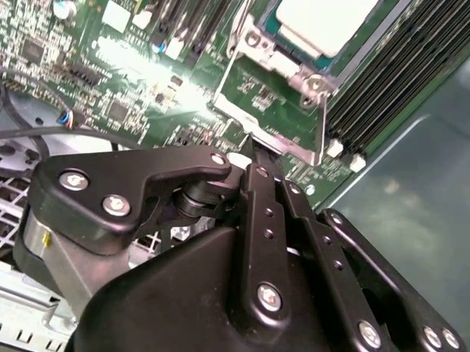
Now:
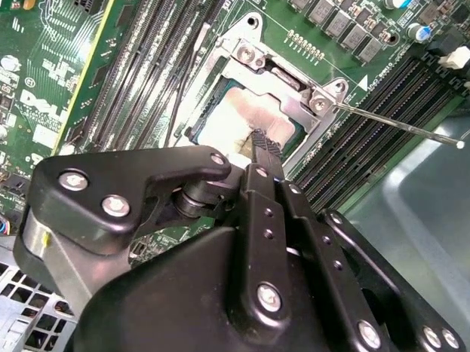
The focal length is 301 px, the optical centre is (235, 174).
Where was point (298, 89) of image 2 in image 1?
out of view
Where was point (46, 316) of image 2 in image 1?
hidden
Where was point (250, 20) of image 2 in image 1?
out of view
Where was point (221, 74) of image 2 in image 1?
out of view
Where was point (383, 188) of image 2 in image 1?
[460, 76]
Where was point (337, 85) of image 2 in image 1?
out of view
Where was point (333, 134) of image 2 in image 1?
[412, 12]
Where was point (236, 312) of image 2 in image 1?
on the gripper
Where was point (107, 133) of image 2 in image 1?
[182, 7]
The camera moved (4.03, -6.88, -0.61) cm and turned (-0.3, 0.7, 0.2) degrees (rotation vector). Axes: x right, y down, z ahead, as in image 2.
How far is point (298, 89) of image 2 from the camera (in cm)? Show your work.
Match in image 1: out of view, so can't triangulate
Estimated depth: about 15.5 cm
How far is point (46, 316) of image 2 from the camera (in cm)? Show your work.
Match in image 1: hidden, so can't triangulate
Estimated depth: about 22.8 cm
